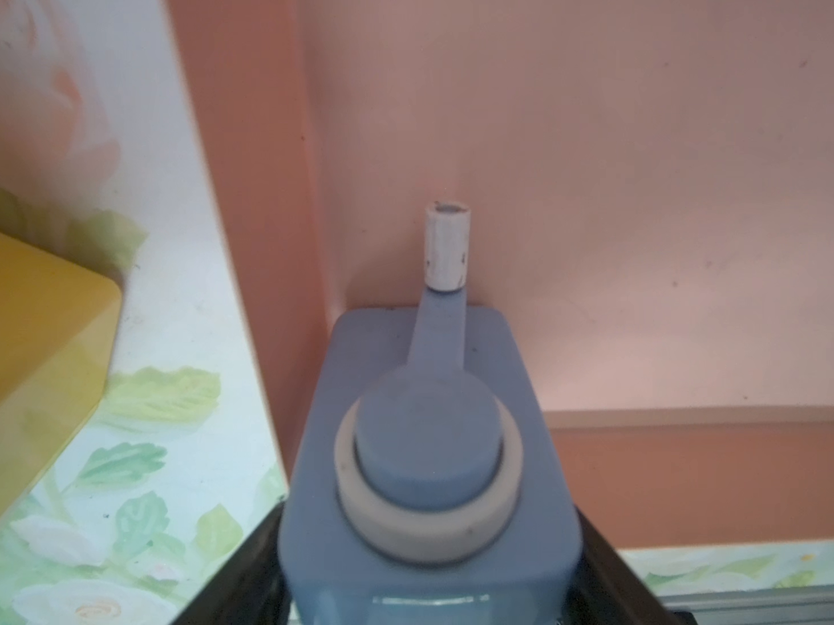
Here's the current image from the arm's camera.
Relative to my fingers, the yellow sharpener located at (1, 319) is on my left.
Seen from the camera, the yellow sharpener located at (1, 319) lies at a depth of 9.1 cm.
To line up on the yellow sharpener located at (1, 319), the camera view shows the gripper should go up.
